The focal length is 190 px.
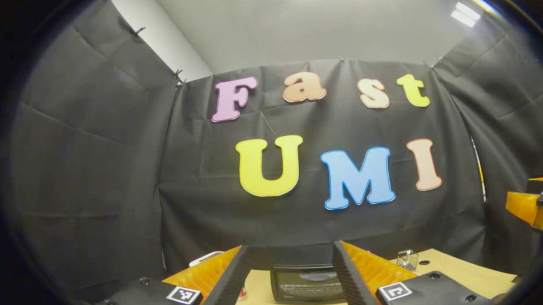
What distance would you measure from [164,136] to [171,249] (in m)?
0.810

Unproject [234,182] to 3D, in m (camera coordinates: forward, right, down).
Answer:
(0.932, -0.189, 0.174)

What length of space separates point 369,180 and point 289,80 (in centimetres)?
86.3

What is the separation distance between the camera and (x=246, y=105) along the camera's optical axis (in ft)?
3.808

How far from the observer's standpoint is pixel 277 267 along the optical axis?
18.84 inches

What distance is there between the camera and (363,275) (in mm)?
78

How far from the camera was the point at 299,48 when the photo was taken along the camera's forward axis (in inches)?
85.67

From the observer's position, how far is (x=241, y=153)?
39.03 inches

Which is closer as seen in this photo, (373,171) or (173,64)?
(373,171)

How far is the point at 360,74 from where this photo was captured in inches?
42.65

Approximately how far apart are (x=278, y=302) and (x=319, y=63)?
1.578 meters

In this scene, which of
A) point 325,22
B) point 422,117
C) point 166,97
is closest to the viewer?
point 422,117

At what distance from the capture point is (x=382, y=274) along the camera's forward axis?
0.239ft

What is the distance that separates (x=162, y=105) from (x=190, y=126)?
0.312m

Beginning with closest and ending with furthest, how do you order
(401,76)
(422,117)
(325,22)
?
(422,117), (401,76), (325,22)

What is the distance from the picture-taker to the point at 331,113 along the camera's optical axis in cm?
100.1

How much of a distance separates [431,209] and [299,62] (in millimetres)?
1400

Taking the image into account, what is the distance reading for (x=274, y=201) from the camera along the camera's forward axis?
0.874 metres

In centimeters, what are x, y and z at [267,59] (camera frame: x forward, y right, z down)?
(244.2, -8.0, -155.1)

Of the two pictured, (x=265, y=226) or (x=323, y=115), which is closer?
(x=265, y=226)

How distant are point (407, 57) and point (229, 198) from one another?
2883 mm

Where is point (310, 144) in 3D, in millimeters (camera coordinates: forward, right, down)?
(952, 200, -49)

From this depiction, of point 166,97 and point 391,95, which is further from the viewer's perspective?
point 166,97
